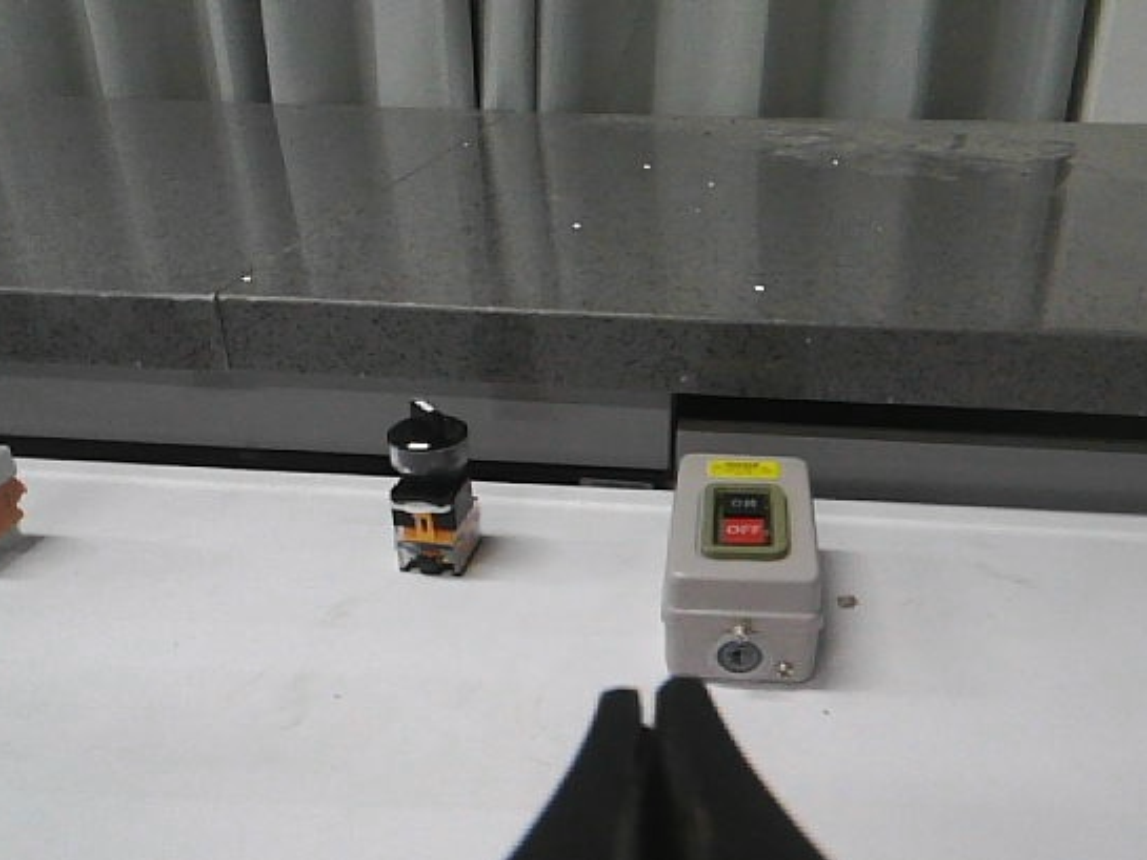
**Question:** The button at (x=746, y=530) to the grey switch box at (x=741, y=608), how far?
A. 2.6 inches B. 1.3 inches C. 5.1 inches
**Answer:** B

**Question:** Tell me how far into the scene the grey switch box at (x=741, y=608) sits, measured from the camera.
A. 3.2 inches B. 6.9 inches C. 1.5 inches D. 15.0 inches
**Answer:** D

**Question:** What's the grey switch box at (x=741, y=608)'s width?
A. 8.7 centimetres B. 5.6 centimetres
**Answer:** B

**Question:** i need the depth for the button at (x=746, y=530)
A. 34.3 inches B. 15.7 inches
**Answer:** B

